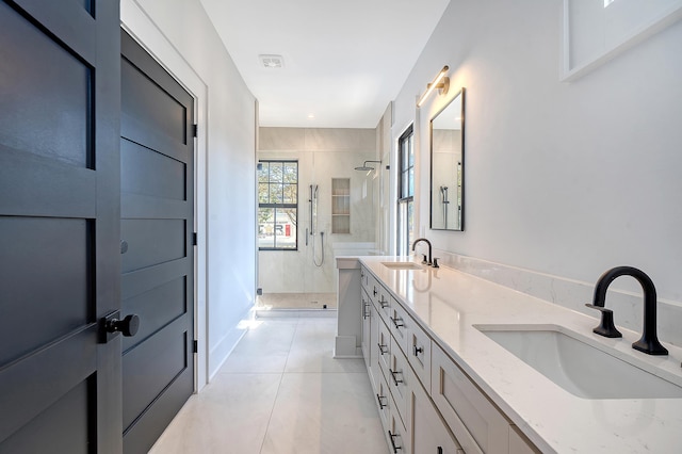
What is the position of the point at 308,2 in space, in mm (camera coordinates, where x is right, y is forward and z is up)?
(-229, 2146, 1580)

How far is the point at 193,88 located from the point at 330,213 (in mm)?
3049

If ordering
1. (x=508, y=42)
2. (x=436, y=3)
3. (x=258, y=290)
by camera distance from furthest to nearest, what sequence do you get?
(x=258, y=290), (x=436, y=3), (x=508, y=42)

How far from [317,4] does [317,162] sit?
2772mm

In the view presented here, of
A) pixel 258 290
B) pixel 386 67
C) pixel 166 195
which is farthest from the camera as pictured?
pixel 258 290

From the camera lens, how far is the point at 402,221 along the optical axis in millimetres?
3693

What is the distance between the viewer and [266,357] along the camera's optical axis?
2746mm

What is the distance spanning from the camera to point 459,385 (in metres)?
0.74

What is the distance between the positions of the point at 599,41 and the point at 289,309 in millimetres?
3771

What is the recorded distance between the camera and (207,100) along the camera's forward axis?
2275mm

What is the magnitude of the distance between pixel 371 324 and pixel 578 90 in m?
1.75

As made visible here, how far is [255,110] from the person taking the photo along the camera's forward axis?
3.81m

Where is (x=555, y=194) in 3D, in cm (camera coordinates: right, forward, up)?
(82, 117, 12)

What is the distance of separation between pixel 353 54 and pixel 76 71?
256 centimetres

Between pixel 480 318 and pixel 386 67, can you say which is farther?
pixel 386 67

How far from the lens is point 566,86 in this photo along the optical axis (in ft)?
3.65

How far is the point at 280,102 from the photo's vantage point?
393 centimetres

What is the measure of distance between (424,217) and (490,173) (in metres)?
1.07

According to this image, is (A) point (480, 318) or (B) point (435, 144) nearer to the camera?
(A) point (480, 318)

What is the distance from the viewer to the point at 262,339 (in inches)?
125

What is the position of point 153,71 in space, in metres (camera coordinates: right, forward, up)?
(-0.99, 1.61, 0.82)

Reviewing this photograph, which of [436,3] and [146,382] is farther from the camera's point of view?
[436,3]

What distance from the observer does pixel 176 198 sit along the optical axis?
188cm
